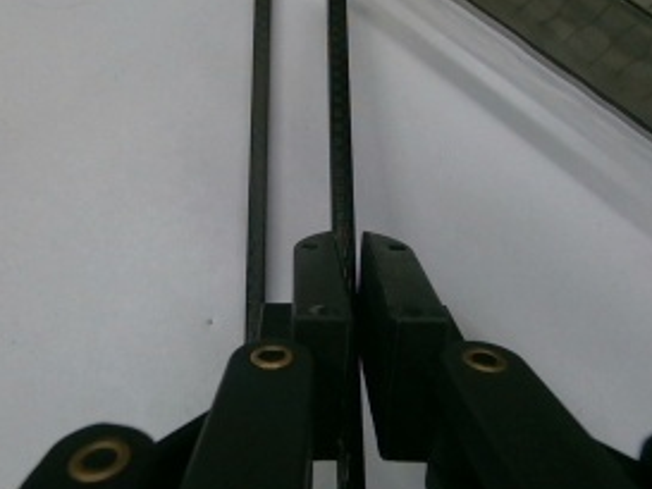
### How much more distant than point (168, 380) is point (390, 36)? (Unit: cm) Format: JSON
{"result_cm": 5.2}

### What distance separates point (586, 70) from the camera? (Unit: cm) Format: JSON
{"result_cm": 16.8}

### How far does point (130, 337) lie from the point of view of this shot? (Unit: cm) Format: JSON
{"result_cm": 13.1}

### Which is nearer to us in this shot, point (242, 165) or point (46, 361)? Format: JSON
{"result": "point (46, 361)"}

